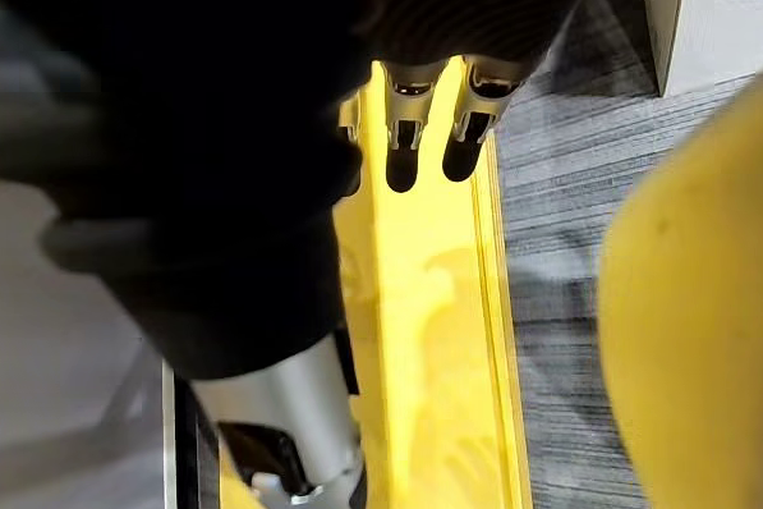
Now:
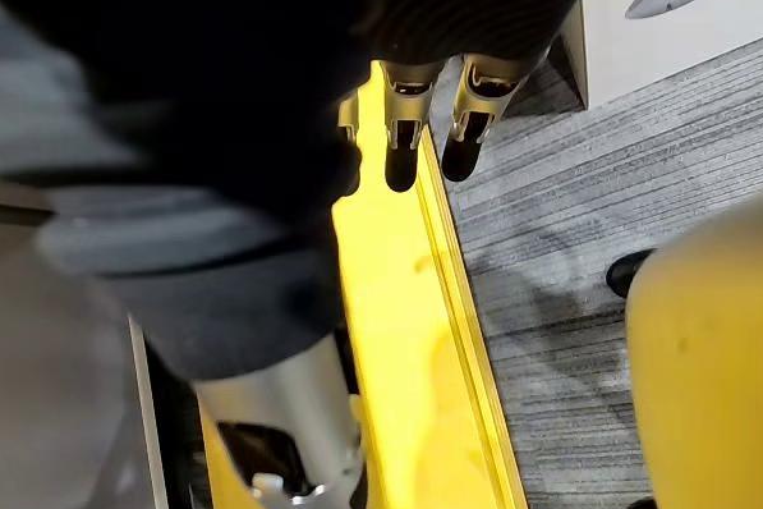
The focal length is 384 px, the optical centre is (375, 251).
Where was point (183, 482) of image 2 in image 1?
[189, 417]
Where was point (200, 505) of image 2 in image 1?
[202, 441]
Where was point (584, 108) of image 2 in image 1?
[659, 95]
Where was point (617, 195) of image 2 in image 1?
hidden
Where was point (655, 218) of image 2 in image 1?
hidden
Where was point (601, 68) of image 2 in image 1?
[690, 50]
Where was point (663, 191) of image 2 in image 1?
hidden
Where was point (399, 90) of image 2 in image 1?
on the gripper
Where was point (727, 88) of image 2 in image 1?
out of view
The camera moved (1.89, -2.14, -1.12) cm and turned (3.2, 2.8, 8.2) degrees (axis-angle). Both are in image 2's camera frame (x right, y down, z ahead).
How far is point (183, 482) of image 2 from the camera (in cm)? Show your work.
Same point in image 1: (189, 417)
Lens distortion: small
Without the rotation = (189, 417) rotated by (-3.2, -2.8, -8.2) degrees = (188, 475)
Disparity in y = 475 - 482 = -7 px, too small to triangulate
Depth by eye ≈ 86.4 cm
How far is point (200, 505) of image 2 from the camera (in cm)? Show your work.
Same point in image 1: (202, 441)
Lens distortion: small
Without the rotation = (202, 441) rotated by (-3.2, -2.8, -8.2) degrees = (205, 499)
Disparity in y = 499 - 505 = -6 px, too small to triangulate
Depth by eye ≈ 84.6 cm
